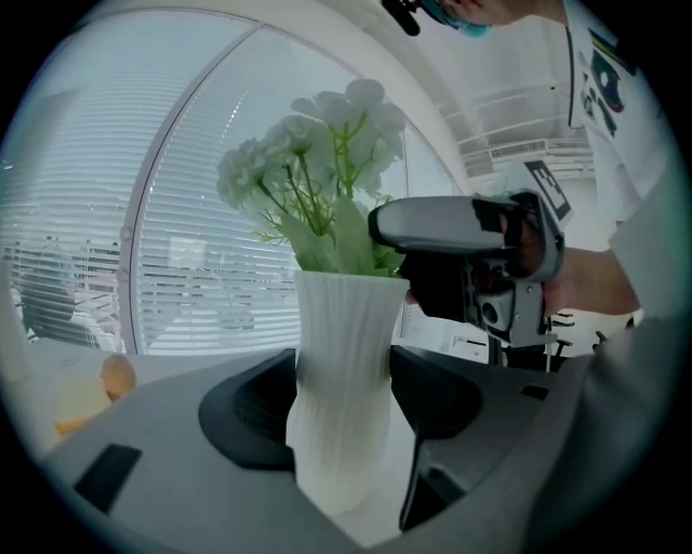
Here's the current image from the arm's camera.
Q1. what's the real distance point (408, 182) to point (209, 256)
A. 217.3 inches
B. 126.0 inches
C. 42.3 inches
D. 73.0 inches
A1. C. 42.3 inches

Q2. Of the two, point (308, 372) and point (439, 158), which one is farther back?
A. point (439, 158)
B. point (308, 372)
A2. A. point (439, 158)

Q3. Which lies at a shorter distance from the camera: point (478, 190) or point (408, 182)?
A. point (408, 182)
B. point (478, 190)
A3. A. point (408, 182)

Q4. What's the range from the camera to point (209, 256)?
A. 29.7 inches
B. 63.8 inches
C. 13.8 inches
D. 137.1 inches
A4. C. 13.8 inches

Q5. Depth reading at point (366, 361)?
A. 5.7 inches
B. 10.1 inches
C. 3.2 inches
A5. C. 3.2 inches

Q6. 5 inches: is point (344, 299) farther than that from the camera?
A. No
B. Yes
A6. A. No

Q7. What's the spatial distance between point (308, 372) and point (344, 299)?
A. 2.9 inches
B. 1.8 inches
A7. B. 1.8 inches

